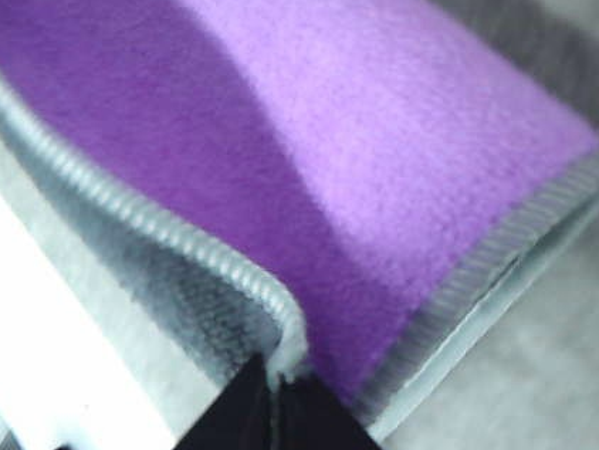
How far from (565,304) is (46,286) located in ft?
0.946

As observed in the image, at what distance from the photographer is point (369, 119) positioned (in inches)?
5.50

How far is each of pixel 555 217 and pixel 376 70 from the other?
4.8cm

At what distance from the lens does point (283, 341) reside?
12.0cm

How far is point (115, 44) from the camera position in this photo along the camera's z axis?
17.1 cm

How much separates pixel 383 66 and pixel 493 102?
0.080ft

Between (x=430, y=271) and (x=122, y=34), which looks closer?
(x=430, y=271)

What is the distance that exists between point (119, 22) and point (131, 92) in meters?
0.021

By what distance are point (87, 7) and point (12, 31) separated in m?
0.023

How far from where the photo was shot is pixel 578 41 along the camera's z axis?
4.77 inches

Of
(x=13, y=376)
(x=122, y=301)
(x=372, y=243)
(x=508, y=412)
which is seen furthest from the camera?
(x=13, y=376)

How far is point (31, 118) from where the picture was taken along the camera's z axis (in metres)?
0.160

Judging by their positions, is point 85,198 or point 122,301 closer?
point 85,198

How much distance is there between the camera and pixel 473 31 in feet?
0.442

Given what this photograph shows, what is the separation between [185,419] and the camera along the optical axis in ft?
0.918

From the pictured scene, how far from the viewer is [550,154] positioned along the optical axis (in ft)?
0.406

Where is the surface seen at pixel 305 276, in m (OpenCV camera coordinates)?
(0.001, 0.011, 0.142)

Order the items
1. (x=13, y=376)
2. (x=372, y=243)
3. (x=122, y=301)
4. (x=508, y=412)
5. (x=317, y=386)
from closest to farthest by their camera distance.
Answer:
(x=317, y=386) < (x=372, y=243) < (x=508, y=412) < (x=122, y=301) < (x=13, y=376)

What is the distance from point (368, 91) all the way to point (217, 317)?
0.059 m

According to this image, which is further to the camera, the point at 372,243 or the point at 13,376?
the point at 13,376

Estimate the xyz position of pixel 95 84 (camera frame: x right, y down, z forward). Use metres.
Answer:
(-0.054, -0.038, 0.170)

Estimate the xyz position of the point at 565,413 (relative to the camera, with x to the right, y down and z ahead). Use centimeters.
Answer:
(6.0, 4.2, 14.8)

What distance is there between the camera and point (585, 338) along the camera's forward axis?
0.456 ft
